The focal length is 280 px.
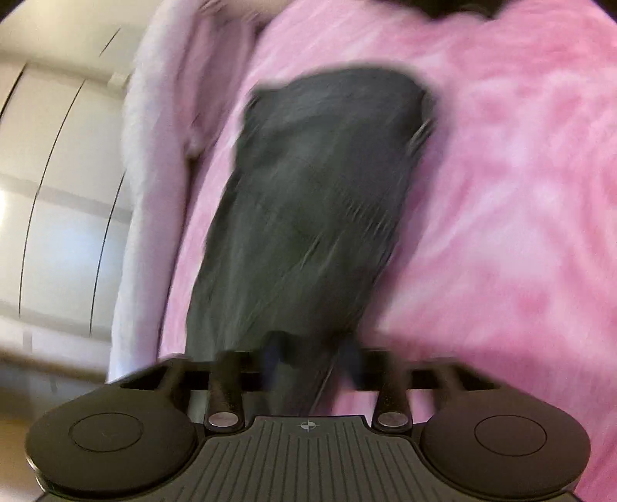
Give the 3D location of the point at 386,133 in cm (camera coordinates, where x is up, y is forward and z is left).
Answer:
(8.0, 15.2, -4.7)

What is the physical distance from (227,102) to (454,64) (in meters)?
0.588

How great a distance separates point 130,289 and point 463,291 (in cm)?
65.9

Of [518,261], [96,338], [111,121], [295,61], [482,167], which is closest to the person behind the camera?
[518,261]

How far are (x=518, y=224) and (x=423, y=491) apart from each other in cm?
13.4

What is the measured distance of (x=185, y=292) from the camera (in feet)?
1.777

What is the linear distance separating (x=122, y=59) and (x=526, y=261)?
2051 mm

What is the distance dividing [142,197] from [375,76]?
56.6 centimetres

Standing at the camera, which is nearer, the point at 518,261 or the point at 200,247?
the point at 518,261

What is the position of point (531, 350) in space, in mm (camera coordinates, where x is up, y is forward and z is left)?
(-37, 100, -104)

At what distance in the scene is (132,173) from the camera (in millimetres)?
542

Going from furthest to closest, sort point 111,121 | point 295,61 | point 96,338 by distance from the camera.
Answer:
point 96,338
point 111,121
point 295,61

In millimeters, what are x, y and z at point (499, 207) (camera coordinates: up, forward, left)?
(34, 128, -104)

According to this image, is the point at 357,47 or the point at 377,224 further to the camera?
the point at 357,47

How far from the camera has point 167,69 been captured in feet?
1.545

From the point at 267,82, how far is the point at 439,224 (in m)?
0.457

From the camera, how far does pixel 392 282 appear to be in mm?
169

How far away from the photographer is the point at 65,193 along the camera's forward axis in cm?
139.4

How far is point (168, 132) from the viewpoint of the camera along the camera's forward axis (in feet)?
1.721

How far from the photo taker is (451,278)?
0.479ft

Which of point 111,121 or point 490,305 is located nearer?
point 490,305

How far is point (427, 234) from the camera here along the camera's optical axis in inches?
6.44

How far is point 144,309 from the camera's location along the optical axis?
23.38 inches
